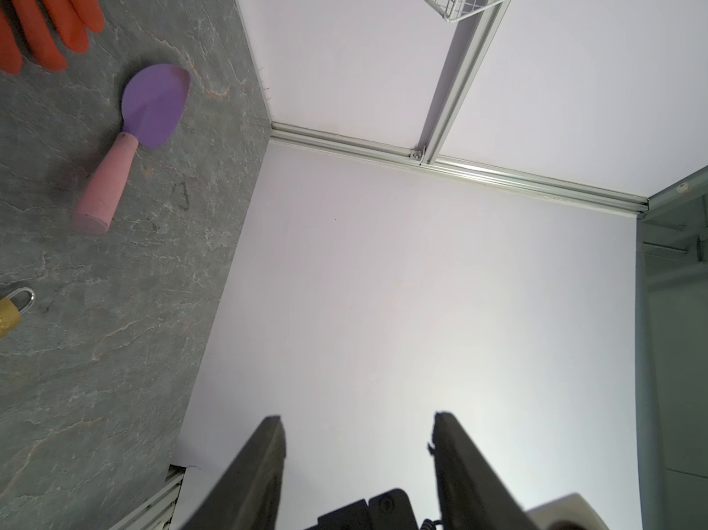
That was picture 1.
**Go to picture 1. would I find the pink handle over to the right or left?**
left

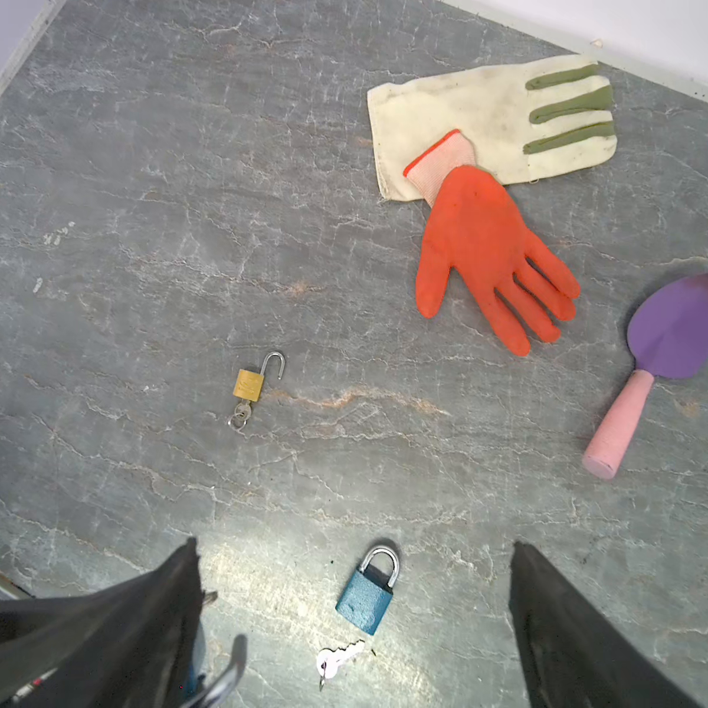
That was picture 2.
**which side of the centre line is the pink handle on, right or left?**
right

